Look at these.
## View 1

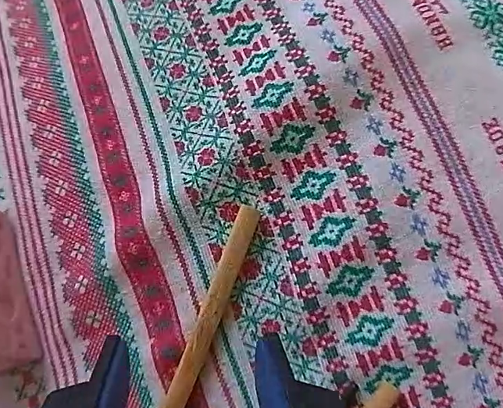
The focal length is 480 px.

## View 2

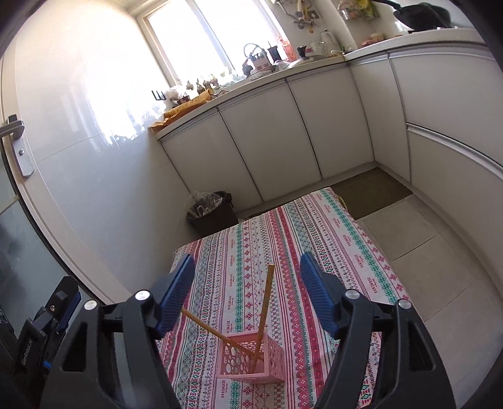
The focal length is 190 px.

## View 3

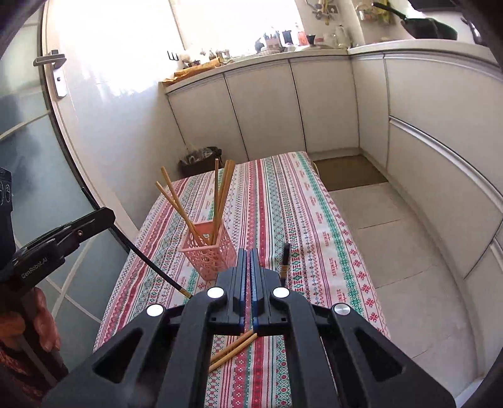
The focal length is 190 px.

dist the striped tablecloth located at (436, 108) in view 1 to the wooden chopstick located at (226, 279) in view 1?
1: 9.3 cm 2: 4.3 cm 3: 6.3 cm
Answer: 1
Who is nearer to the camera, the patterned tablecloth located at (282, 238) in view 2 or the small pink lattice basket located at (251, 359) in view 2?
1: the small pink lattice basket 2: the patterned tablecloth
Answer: 1
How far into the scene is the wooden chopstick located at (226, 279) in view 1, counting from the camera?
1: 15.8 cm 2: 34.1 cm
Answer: 1
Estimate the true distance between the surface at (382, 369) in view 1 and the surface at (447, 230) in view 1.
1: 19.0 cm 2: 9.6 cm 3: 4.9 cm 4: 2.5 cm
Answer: 3
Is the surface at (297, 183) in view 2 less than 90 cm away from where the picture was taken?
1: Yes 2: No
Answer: 2
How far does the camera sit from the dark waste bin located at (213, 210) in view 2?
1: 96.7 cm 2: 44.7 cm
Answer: 1
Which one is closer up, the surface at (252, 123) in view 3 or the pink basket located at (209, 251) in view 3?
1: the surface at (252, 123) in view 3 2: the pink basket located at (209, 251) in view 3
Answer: 2
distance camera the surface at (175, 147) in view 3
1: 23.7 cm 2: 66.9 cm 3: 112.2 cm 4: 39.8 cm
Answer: 3
